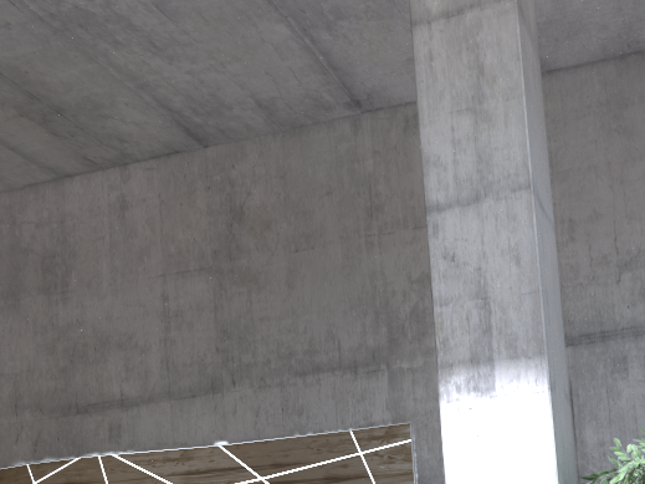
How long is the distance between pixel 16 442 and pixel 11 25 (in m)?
3.29

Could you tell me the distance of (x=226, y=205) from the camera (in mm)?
8489

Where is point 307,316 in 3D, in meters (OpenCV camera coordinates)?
(-0.11, 0.53, 8.00)

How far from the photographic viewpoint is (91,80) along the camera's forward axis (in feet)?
25.0

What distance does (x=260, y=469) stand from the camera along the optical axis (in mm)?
7759

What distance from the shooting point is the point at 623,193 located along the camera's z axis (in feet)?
24.3

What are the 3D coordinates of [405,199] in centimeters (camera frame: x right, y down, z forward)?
(59, -29, 797)

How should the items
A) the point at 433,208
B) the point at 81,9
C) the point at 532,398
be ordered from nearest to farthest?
the point at 532,398
the point at 433,208
the point at 81,9

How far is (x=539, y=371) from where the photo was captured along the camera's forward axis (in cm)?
385

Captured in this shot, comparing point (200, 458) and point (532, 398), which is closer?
point (532, 398)

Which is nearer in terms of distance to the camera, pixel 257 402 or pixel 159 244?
pixel 257 402

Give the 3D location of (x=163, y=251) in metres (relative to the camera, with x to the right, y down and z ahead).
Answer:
(-1.21, 0.09, 8.58)

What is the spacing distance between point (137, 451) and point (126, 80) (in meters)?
2.64

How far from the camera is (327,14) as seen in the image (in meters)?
7.01

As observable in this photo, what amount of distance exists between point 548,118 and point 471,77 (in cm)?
364

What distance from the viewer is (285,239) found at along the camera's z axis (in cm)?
823

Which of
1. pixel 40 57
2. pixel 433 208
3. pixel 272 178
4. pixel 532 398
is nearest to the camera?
pixel 532 398

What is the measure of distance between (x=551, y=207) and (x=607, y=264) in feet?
9.91

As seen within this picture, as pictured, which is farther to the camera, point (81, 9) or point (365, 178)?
point (365, 178)

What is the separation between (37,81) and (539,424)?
489 centimetres

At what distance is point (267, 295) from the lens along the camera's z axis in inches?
321

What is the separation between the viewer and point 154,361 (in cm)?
835

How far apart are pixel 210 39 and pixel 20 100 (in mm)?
1502
